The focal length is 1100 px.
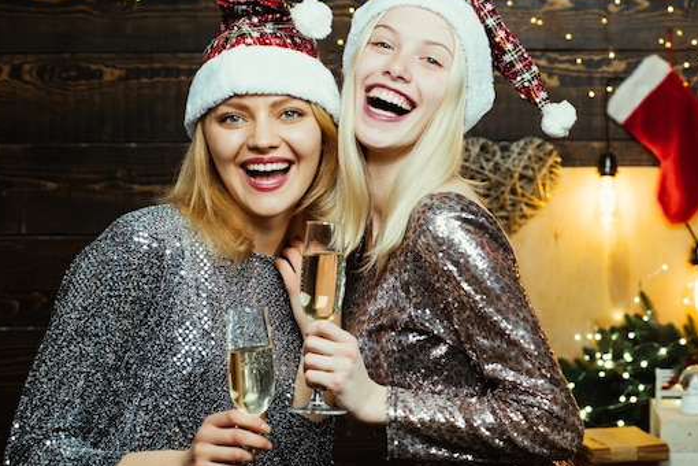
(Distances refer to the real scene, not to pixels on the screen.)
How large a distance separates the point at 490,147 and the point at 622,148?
45cm

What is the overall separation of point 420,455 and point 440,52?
72 cm

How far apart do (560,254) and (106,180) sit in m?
1.46

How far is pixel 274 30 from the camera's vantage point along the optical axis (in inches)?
81.4

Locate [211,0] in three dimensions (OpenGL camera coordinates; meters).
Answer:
(-0.43, 0.73, -3.44)

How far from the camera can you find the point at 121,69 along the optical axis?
11.3ft

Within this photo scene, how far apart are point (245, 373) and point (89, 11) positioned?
7.37 feet

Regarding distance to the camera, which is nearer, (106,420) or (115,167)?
(106,420)

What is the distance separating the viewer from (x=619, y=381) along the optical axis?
3.30m

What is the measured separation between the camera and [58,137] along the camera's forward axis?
3.45m

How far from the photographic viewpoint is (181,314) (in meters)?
1.84

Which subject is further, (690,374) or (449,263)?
(690,374)

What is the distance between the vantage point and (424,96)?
193cm

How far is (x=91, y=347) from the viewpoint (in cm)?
177

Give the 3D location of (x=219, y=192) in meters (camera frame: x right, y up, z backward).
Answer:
(-0.24, 0.07, -2.00)

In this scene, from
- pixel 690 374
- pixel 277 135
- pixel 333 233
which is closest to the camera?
pixel 333 233

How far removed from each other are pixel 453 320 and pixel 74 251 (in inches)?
79.5

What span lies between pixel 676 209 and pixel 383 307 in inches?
75.3

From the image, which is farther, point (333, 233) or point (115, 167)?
point (115, 167)

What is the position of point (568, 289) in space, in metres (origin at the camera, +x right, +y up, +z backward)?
(0.70, -0.18, -3.51)

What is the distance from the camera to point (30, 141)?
345 cm

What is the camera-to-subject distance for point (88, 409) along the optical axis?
177cm

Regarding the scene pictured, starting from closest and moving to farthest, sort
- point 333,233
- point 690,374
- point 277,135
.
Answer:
1. point 333,233
2. point 277,135
3. point 690,374
